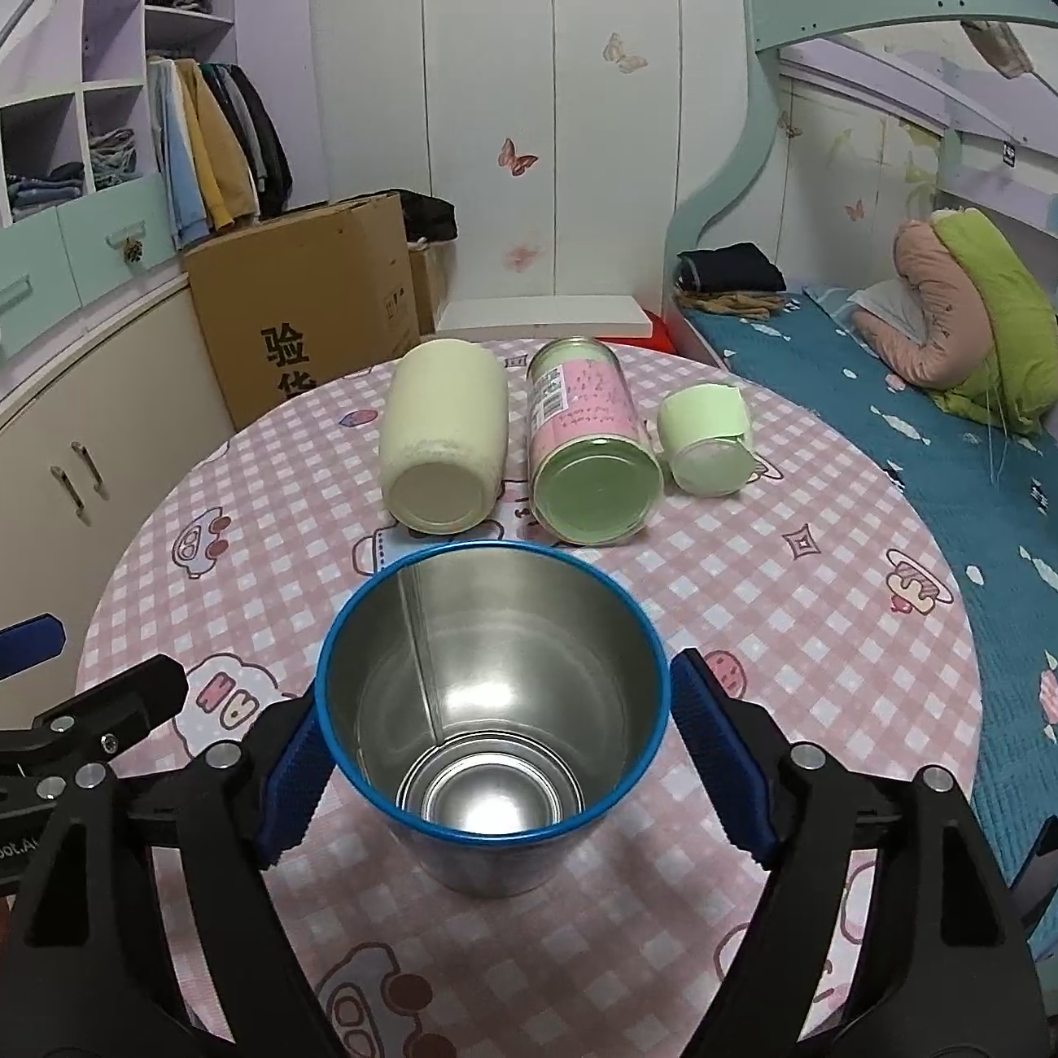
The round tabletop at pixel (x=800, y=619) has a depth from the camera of twenty-two centimetres.
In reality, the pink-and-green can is six centimetres wide.
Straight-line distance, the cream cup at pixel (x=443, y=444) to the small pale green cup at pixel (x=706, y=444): fourteen centimetres.
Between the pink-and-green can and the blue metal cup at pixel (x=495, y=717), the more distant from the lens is the pink-and-green can.
